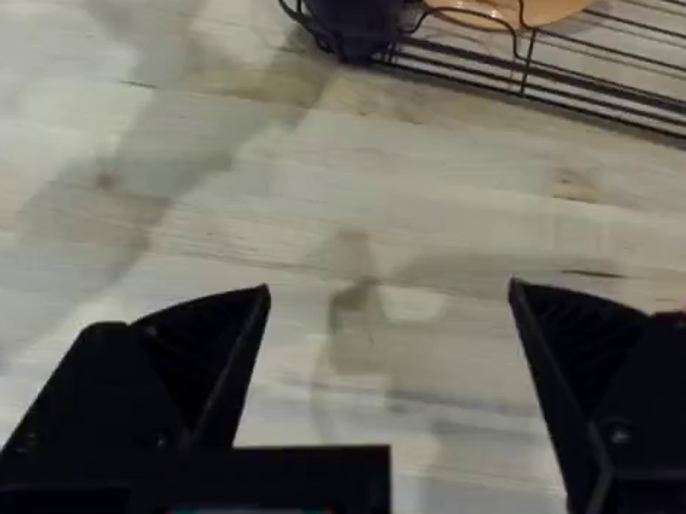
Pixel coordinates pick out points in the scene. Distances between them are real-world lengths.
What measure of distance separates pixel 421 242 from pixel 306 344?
124 millimetres

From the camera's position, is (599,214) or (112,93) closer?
(599,214)

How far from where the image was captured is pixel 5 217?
0.452 meters

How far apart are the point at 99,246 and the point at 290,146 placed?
0.174 m

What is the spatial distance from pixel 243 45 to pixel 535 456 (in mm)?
411

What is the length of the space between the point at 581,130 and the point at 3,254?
19.01 inches

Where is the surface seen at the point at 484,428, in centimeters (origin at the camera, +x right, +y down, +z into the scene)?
(11.3, 13.7, 42.0)

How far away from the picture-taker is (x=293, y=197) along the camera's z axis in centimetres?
43.9

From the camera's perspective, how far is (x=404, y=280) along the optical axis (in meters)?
0.430

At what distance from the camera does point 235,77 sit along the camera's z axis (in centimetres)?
44.8

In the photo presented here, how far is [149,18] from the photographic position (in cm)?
45.6

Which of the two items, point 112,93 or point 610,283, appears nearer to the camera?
point 610,283

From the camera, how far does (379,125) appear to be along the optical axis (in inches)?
17.26

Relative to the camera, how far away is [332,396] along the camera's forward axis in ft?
1.405

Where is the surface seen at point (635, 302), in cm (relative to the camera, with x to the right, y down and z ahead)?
(23.8, 3.7, 41.8)

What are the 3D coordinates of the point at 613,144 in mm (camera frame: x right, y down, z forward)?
(225, -93, 426)

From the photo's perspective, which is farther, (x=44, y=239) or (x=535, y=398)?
(x=44, y=239)

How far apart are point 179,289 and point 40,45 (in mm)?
236

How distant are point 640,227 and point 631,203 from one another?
0.071 ft

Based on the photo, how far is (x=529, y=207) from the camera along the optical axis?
42.7 centimetres

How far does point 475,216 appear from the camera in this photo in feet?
1.408
